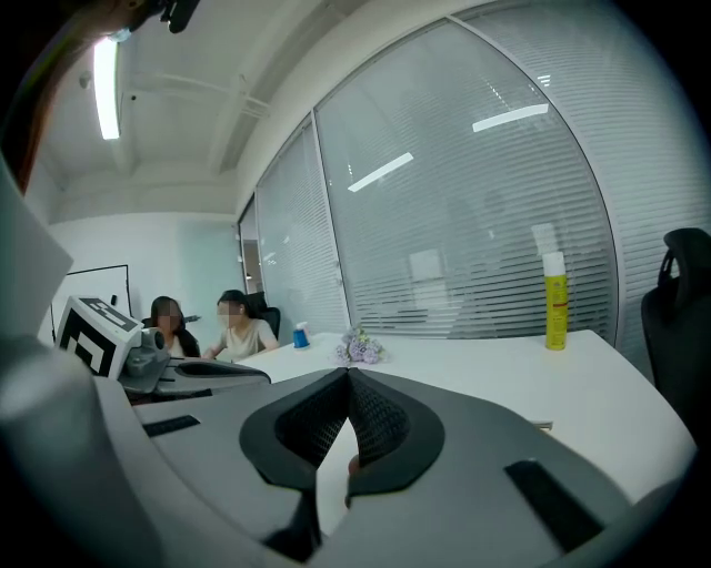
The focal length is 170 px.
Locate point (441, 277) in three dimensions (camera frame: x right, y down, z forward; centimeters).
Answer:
(29.9, -2.0, 53.6)

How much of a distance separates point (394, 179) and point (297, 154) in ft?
2.919

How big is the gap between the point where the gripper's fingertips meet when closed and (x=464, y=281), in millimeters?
529

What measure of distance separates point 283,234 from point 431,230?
1054 mm

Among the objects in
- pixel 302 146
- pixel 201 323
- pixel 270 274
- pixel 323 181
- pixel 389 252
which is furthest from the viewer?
pixel 201 323

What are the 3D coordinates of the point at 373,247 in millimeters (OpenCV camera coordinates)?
(84, -153, 706)

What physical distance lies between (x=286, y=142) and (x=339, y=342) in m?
1.564

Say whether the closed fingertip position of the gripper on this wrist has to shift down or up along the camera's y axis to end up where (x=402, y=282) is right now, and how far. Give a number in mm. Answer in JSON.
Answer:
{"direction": "up", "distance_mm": 58}

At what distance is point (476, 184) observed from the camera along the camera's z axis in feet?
1.361

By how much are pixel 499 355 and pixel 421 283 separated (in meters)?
0.341

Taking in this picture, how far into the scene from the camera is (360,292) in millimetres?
786

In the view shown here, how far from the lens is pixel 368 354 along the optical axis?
475 millimetres

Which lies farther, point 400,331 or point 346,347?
point 400,331

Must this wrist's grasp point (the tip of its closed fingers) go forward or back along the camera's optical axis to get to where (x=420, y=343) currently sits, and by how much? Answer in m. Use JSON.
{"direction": "forward", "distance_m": 0.442}

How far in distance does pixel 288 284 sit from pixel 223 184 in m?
2.481

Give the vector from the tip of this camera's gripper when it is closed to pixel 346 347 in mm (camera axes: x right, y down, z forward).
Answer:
(-19, 153, 411)

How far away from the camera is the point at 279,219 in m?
1.228

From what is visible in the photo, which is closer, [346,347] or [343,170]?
[346,347]

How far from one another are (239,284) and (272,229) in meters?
1.314

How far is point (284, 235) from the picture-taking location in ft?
3.887

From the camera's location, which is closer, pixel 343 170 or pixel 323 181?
pixel 343 170

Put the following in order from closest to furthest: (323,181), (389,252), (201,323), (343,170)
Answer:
(389,252) → (343,170) → (323,181) → (201,323)

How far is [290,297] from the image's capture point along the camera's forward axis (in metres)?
1.221

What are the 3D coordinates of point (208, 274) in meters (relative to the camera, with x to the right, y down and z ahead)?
(-1.957, -0.123, 1.840)

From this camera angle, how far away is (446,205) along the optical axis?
0.491m

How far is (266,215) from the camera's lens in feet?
4.607

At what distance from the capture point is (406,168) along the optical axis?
0.556 meters
